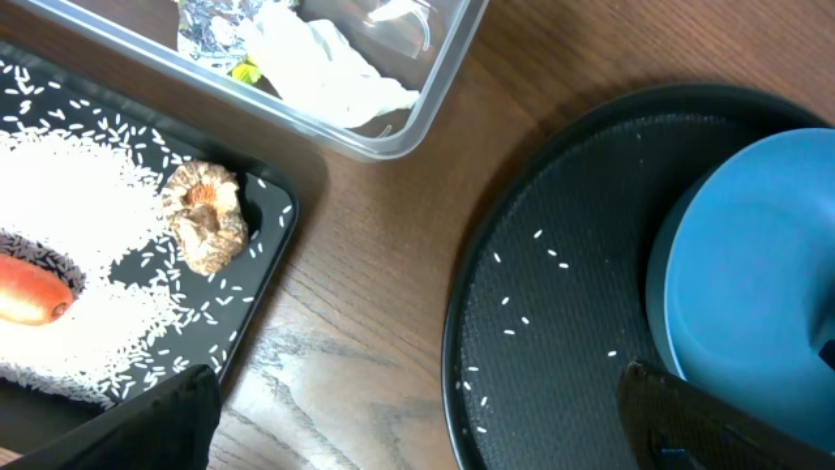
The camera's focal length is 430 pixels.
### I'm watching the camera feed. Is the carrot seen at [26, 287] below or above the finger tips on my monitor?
Above.

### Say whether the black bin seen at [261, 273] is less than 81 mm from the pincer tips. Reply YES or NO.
NO.

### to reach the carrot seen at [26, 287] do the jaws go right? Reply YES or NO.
NO.

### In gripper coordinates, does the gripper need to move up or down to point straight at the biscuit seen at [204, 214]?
Down.

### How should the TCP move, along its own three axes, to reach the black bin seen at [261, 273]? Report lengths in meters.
Left 0.098 m, then down 0.065 m, then forward 0.154 m.

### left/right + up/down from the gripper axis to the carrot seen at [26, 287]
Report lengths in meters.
Left 0.215 m, then down 0.055 m.

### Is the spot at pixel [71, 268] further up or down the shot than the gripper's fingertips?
Up.

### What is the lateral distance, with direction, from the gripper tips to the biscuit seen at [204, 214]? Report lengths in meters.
Left 0.123 m.

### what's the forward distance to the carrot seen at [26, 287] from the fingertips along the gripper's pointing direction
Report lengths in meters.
Approx. 0.121 m.

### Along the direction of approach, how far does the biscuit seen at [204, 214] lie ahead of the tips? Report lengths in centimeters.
Approx. 14.9 cm.

